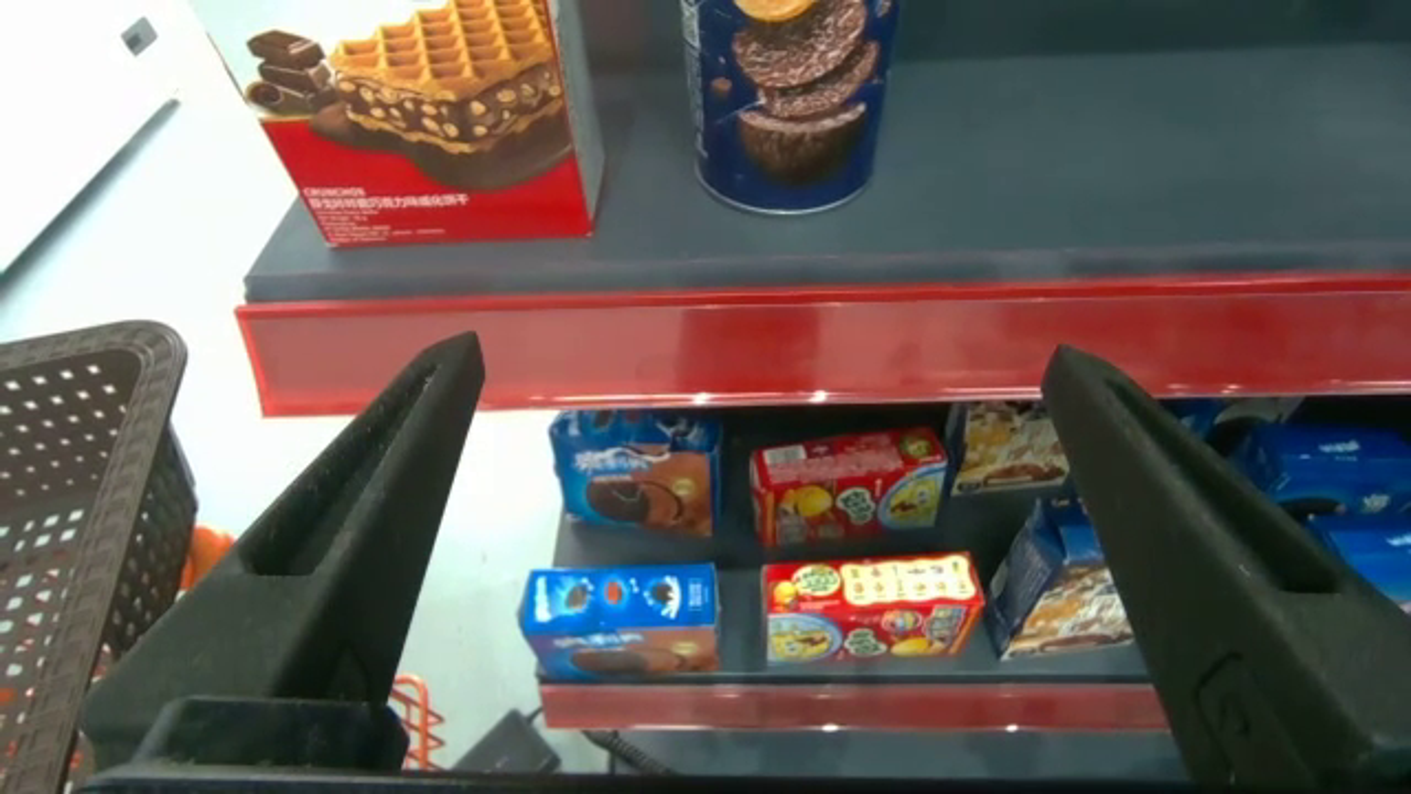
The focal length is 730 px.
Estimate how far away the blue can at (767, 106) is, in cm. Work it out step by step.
True size ≈ 6.1 cm
Edges: (695, 106), (880, 106)
Size in the image = 880 − 695 = 185 px
Depth = focal length × true size / size in the image = 730 × 6.1 / 185 = 24.1 cm
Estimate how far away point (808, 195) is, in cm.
25.1
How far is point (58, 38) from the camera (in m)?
2.008
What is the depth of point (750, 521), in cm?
62.3
